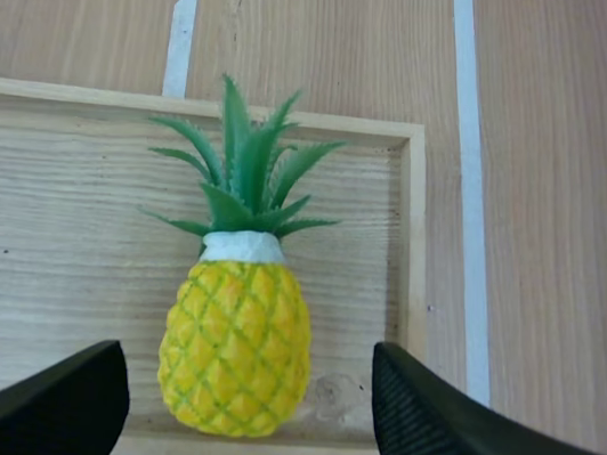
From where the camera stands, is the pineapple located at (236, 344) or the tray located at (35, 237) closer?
The pineapple.
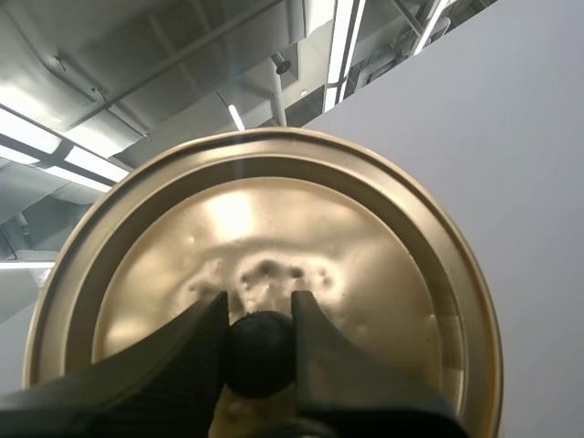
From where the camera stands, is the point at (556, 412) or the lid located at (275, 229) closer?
The lid located at (275, 229).
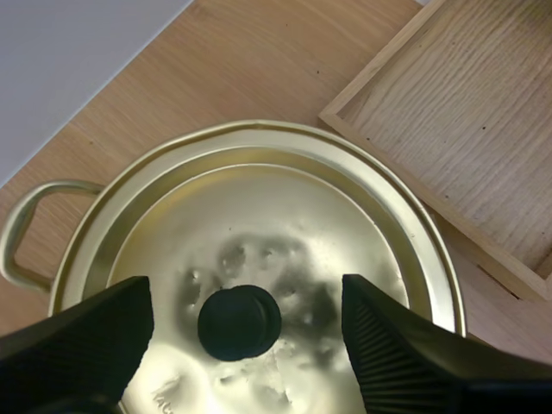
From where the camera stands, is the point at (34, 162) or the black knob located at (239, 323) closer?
The black knob located at (239, 323).
